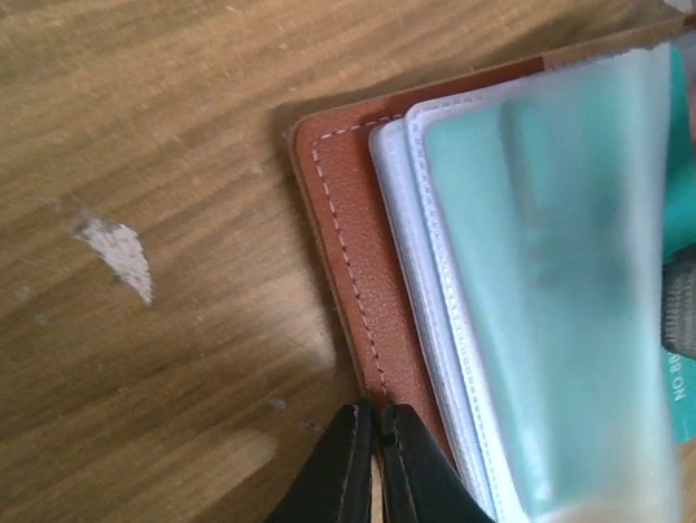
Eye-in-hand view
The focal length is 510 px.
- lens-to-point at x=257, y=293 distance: 87mm
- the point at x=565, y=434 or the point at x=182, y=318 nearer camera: the point at x=182, y=318
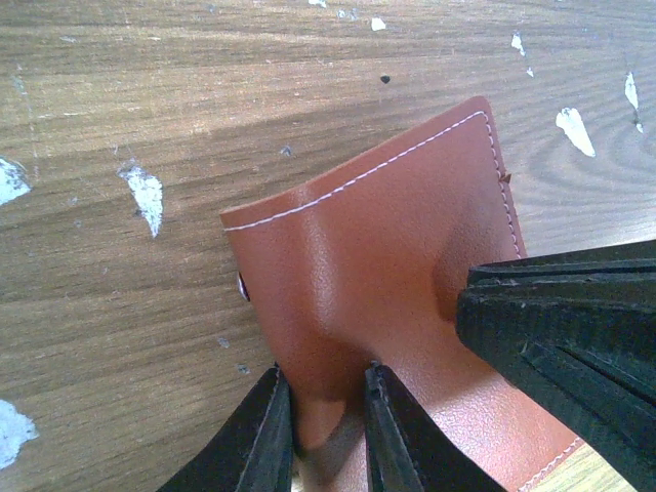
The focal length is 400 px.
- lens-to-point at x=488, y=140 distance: 98mm
